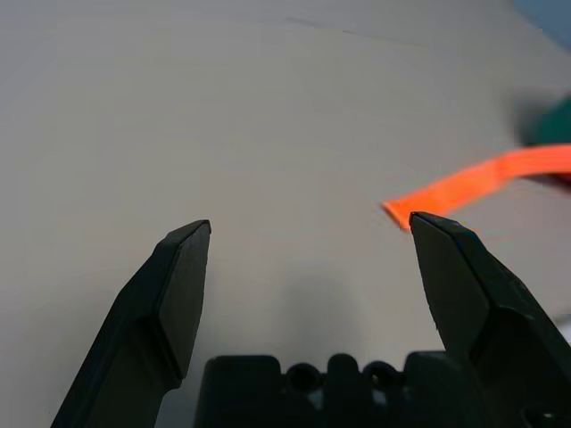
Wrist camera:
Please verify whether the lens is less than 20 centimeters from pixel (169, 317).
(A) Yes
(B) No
(A) Yes

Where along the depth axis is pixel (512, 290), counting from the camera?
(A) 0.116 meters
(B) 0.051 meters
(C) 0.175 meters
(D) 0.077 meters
(D) 0.077 meters

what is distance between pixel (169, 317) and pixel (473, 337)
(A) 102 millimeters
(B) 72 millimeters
(B) 72 millimeters

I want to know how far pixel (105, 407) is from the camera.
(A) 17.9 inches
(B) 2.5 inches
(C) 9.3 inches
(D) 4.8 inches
(B) 2.5 inches

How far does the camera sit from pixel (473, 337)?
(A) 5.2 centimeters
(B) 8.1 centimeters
(B) 8.1 centimeters

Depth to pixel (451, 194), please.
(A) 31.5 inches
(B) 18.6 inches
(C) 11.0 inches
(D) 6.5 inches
(C) 11.0 inches

